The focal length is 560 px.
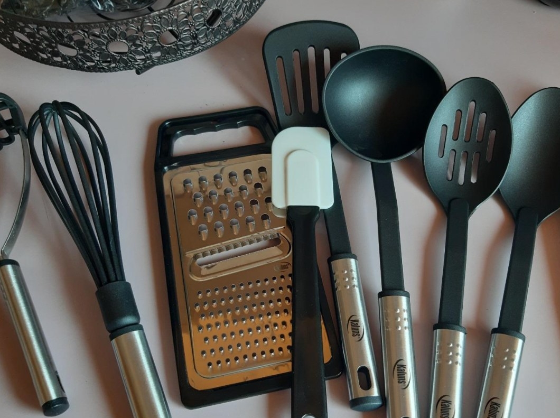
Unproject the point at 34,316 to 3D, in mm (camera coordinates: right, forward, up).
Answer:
(-204, 461, -90)

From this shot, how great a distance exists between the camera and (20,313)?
456 millimetres

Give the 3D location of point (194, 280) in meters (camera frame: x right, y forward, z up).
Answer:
(-0.07, 0.48, -0.06)

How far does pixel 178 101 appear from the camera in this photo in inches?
22.8

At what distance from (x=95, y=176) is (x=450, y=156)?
338 mm

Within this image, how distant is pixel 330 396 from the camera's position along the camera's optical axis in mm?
446

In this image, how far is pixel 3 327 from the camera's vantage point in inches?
19.0

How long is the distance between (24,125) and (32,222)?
10 centimetres

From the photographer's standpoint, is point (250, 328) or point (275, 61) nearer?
point (250, 328)

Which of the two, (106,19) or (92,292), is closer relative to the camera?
(92,292)

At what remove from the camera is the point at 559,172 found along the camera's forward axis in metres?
0.51

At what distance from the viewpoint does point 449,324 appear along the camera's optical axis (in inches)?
17.2

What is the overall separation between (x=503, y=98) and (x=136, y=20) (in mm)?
341

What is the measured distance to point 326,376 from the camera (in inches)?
17.6

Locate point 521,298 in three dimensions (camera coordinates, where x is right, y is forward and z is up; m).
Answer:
(0.20, 0.45, -0.07)

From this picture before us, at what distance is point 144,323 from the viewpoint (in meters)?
0.48

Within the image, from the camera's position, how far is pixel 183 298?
47 cm

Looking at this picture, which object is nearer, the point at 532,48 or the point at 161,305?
the point at 161,305

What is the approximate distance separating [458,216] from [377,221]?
0.07 meters

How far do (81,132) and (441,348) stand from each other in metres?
0.40

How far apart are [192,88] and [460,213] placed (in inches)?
11.8
